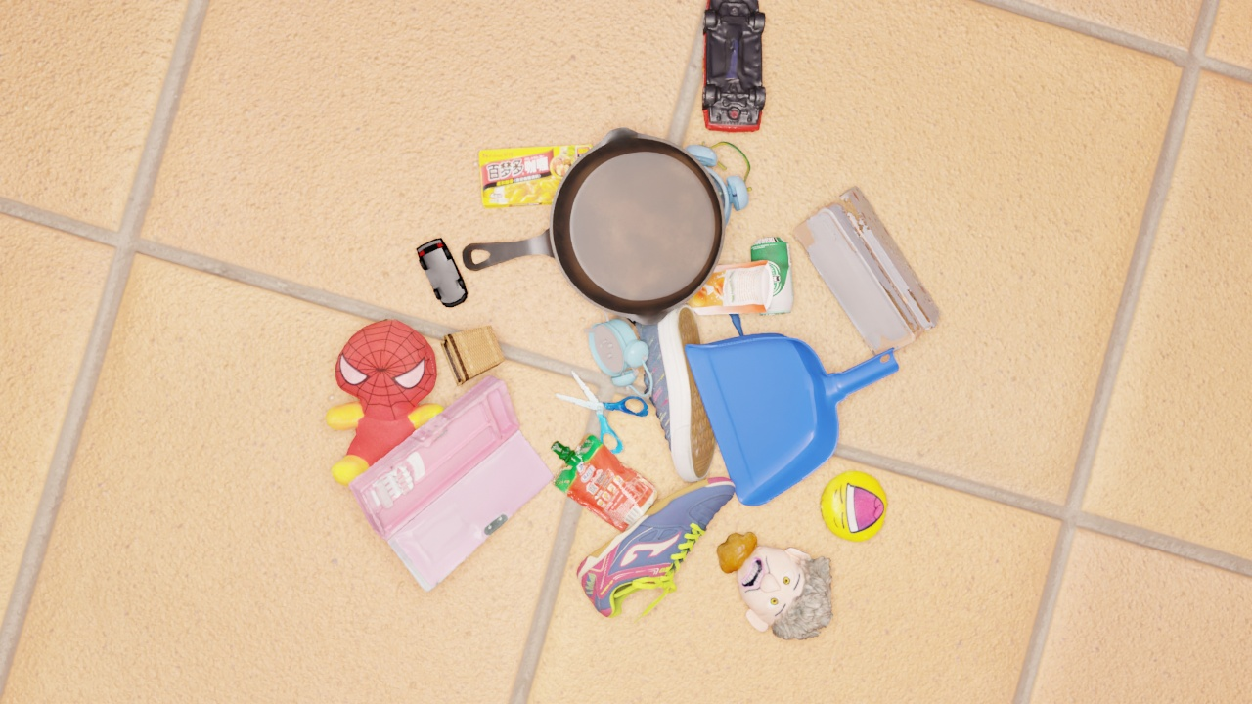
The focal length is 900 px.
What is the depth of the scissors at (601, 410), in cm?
120.1
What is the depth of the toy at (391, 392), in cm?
115.7
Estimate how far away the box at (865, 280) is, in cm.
120.6
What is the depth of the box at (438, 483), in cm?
113.8
